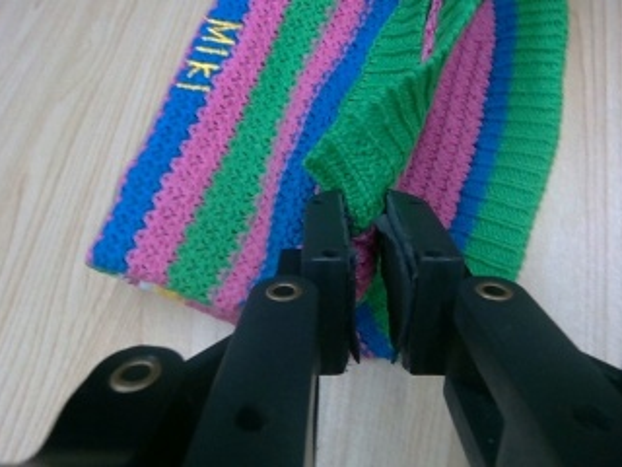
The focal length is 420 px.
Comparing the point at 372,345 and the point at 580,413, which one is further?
the point at 372,345

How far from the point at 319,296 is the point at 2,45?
295 mm

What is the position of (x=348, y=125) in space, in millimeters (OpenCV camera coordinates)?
(10, -29, 112)

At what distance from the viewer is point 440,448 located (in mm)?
112

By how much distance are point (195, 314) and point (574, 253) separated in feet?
0.408

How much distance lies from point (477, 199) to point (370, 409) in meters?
0.072

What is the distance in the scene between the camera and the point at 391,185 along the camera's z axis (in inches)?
4.49

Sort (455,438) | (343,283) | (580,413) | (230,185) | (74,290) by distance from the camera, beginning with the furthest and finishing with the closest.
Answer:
(74,290), (230,185), (455,438), (343,283), (580,413)

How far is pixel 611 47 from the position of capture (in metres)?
0.137

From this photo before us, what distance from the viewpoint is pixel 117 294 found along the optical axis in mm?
167

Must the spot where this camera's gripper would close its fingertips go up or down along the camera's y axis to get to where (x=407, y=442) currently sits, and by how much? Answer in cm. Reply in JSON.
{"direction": "down", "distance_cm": 5.6}

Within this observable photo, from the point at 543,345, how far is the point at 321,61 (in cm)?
12.8

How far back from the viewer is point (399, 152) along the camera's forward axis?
0.116 meters

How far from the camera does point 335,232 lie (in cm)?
8.7

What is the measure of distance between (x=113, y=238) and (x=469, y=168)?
0.387 feet

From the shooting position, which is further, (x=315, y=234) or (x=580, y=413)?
(x=315, y=234)

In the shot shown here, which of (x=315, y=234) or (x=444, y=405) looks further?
(x=444, y=405)

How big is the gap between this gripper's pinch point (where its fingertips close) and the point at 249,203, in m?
0.047

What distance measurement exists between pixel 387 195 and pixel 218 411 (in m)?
0.067

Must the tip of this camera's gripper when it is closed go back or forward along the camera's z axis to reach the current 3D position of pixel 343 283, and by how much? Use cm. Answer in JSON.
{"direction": "back", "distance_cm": 3.2}

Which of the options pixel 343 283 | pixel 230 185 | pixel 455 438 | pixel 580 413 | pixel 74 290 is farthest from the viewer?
pixel 74 290

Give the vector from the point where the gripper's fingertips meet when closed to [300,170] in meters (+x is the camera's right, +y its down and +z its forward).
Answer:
(-0.019, -0.023, 0.029)

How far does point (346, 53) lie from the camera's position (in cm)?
15.4

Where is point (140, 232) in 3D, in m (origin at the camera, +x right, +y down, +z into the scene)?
(-0.054, 0.000, 0.138)

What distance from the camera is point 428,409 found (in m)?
0.116

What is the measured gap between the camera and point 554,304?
115 millimetres

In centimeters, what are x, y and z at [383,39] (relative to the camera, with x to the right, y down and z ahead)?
(2.6, -6.9, 14.8)
